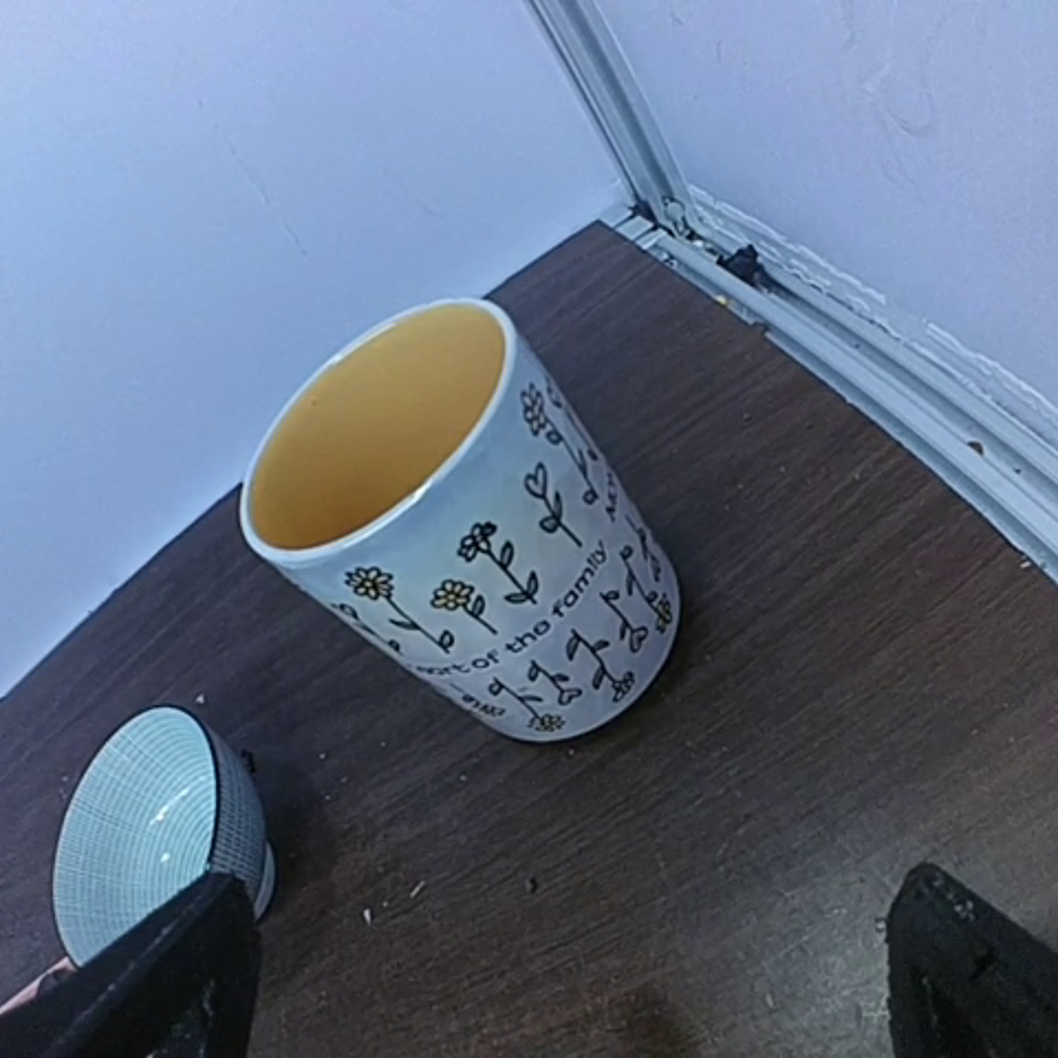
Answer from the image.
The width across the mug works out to 79 millimetres.
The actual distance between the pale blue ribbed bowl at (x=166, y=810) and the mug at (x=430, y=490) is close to 218 millimetres.
